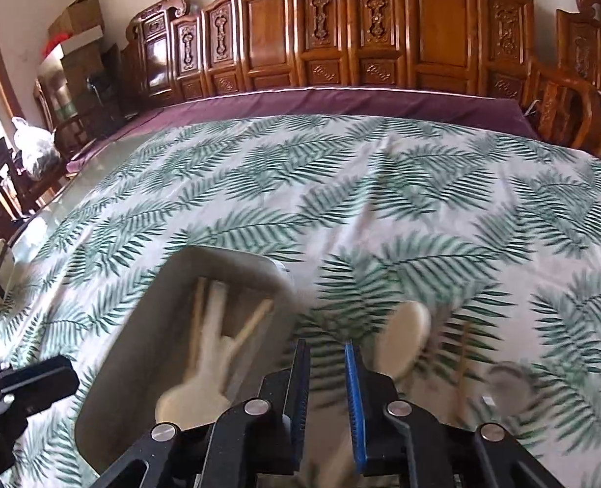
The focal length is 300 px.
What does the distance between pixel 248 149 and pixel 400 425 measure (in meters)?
0.505

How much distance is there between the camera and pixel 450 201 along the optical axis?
0.324 m

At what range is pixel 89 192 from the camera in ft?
1.872

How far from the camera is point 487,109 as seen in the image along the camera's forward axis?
2.545ft

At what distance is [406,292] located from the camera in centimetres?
25.0

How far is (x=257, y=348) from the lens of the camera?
0.236m

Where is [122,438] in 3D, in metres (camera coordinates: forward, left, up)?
(0.191, 0.163, -0.164)

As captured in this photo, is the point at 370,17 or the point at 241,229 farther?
the point at 370,17

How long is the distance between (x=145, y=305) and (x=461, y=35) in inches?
47.14

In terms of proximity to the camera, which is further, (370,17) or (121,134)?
(121,134)

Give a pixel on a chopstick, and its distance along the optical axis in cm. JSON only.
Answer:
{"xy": [464, 362], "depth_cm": 19.5}

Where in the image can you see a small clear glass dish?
[505, 383]

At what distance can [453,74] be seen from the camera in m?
0.876

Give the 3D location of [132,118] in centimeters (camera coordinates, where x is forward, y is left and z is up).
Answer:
(146.4, 98.3, 75.0)

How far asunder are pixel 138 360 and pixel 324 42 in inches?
47.85

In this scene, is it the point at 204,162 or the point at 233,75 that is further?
the point at 233,75

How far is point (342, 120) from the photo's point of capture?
524 mm

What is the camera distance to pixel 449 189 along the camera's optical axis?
1.116ft

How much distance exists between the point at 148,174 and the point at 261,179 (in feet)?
0.908
